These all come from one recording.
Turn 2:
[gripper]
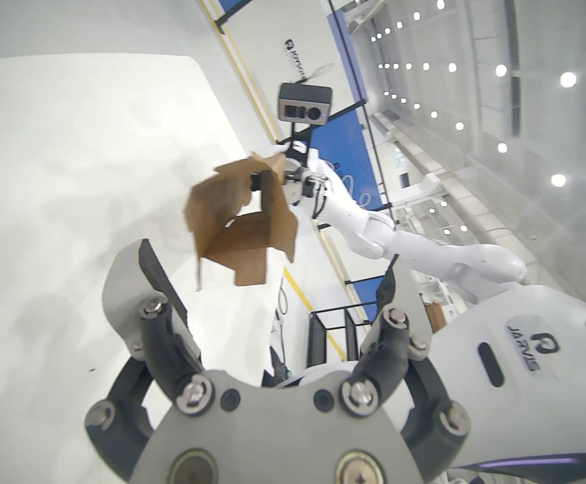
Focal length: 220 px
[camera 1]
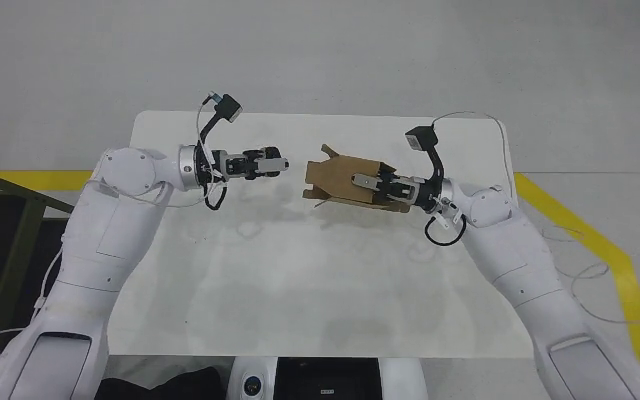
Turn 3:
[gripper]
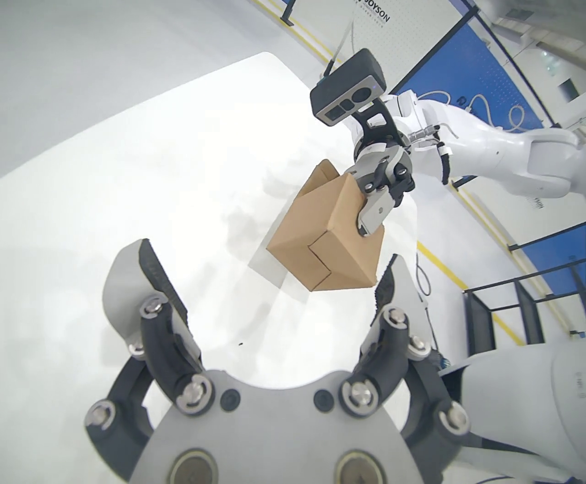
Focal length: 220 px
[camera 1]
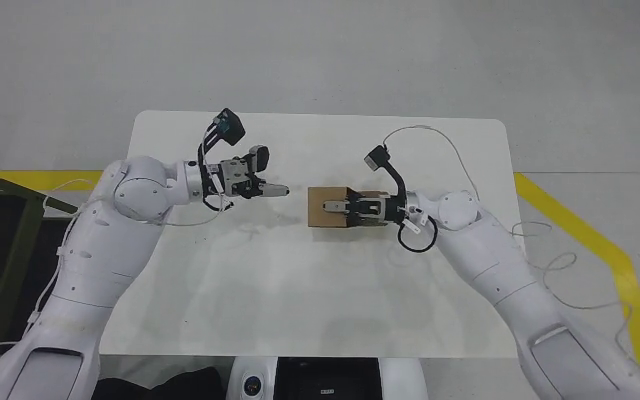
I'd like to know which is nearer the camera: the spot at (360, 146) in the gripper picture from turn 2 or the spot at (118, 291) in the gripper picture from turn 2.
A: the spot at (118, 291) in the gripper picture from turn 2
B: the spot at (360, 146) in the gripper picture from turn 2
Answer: A
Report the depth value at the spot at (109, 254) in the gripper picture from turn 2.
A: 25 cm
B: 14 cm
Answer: A
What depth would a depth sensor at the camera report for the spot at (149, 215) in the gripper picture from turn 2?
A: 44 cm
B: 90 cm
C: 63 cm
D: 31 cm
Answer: D
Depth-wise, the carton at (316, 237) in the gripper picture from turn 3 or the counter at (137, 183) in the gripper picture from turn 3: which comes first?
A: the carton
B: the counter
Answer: A
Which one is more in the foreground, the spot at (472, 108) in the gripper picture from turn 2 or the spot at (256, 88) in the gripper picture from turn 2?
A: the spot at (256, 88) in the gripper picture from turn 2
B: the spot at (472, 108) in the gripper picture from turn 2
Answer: A
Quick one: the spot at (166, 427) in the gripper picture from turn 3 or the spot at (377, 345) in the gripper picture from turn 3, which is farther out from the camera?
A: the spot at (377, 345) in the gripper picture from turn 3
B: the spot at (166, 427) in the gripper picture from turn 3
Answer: A
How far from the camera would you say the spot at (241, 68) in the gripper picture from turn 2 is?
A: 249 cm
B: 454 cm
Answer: A
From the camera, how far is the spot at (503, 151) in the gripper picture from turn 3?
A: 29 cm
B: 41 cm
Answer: A
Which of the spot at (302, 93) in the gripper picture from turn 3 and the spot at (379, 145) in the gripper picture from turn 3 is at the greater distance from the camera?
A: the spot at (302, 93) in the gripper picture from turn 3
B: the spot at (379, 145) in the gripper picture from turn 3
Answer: A
